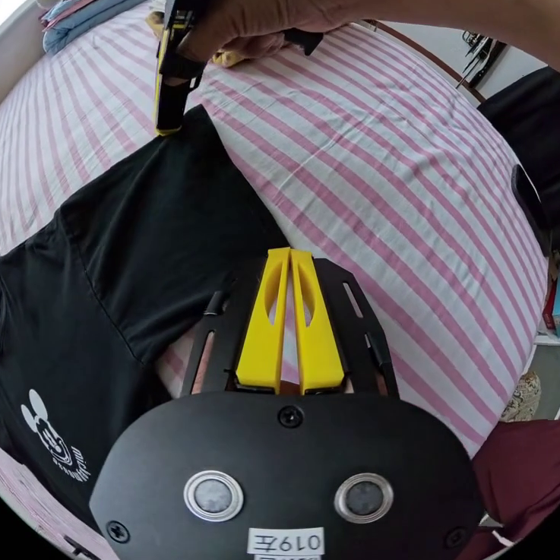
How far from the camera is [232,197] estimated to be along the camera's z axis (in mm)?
229

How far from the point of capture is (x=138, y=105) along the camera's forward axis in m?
0.24

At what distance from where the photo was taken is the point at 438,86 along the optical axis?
261 mm

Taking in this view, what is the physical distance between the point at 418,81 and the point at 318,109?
275 millimetres

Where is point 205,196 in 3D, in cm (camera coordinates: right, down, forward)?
(-8.6, -9.4, 22.5)

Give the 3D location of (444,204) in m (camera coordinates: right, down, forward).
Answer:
(0.239, -0.102, 0.244)

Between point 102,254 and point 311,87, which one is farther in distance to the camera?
point 311,87

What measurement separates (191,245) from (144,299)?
0.08 m

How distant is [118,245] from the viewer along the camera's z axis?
0.713 feet

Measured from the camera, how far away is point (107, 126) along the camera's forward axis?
9.24 inches

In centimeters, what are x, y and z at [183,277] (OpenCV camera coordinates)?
(-10.3, -0.1, 21.7)

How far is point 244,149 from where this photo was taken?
0.24 m

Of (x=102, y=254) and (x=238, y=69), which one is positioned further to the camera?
(x=238, y=69)

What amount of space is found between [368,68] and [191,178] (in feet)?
1.28

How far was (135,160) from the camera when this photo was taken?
227mm

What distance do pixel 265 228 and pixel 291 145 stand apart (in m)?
0.12

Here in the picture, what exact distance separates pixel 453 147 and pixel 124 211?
520mm

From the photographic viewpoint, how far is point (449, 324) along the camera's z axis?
0.24 meters

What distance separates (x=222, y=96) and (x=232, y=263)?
0.27 m

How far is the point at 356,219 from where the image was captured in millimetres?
239
